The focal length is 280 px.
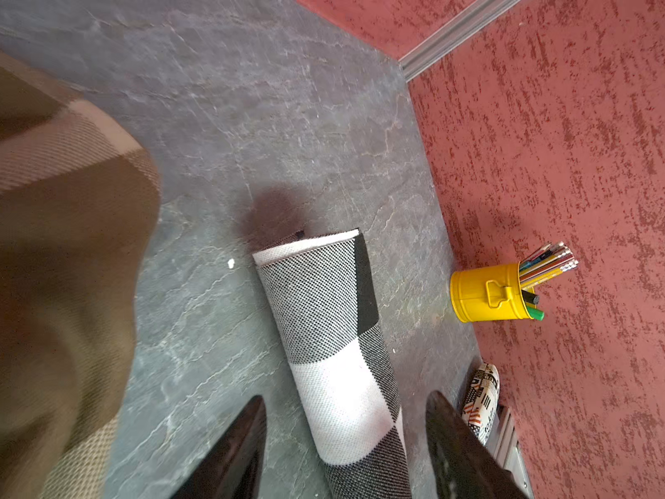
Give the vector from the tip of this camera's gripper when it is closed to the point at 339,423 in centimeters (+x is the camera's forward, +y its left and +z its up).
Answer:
(11.6, 0.0, -7.3)

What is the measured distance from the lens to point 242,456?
0.244 feet

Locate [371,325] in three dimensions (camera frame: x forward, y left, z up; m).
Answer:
(0.221, -0.032, -0.057)

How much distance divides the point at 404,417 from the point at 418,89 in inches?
23.54

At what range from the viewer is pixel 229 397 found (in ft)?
0.693

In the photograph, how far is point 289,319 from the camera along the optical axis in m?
0.206

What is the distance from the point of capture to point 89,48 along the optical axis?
0.642 feet

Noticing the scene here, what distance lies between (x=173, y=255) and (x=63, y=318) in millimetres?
73

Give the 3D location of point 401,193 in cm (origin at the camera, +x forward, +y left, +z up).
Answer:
(45.3, -11.5, 8.7)

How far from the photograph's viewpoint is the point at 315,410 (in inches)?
8.52

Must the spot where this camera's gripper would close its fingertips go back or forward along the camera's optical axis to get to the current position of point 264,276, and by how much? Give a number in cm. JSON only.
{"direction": "forward", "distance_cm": 11.1}

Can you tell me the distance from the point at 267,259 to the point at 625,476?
0.743 meters

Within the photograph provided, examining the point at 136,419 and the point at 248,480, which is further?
the point at 136,419

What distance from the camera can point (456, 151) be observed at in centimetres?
57.9

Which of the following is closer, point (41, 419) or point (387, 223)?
point (41, 419)

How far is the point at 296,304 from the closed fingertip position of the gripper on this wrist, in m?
0.111

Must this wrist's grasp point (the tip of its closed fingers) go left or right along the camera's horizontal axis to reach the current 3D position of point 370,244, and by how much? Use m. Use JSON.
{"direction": "right", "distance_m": 0.046}

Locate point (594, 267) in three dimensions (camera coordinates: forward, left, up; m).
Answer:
(0.454, -0.451, -0.028)

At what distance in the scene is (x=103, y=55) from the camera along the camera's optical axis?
0.656 feet

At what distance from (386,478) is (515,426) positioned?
555 mm

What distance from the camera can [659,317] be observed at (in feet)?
1.352

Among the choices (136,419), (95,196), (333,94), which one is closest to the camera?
(95,196)

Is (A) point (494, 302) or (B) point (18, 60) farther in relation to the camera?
(A) point (494, 302)

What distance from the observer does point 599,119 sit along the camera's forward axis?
1.380 ft

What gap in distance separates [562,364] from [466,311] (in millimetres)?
225

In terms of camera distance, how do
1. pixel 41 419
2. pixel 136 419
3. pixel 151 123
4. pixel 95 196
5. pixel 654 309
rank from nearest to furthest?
pixel 41 419 → pixel 95 196 → pixel 136 419 → pixel 151 123 → pixel 654 309

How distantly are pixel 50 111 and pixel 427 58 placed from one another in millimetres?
611
